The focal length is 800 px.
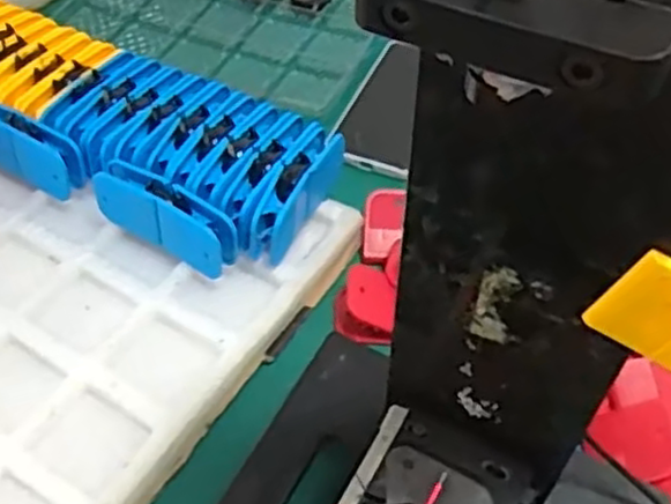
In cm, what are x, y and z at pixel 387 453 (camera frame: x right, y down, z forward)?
(2.4, 9.8, 40.1)

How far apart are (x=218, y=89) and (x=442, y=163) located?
1.179 ft

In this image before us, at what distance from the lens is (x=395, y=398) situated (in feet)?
1.35

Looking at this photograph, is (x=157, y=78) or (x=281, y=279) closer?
(x=281, y=279)

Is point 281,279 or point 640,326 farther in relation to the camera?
point 281,279

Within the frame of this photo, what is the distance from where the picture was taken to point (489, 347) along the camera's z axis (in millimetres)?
347

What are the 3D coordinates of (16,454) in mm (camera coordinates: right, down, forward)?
(-179, 114, 436)

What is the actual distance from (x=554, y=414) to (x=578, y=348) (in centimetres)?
5.4

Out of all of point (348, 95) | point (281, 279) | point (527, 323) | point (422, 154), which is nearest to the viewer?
point (422, 154)

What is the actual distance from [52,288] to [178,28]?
346 millimetres

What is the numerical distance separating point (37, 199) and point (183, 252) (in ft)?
0.45

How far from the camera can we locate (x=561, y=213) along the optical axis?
10.57 inches

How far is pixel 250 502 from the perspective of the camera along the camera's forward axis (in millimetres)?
436

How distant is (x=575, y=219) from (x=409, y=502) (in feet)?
0.61

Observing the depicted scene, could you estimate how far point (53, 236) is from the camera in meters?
0.56

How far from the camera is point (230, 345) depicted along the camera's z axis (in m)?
0.50

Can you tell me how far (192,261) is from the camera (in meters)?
0.54

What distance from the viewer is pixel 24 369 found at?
1.574ft

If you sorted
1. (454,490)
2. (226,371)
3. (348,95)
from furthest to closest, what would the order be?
(348,95) > (226,371) > (454,490)

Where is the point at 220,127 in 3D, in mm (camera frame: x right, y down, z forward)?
(-83, -89, 571)

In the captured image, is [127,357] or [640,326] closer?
[640,326]

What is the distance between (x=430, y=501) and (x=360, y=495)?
0.113 ft

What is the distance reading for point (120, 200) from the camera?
0.54m
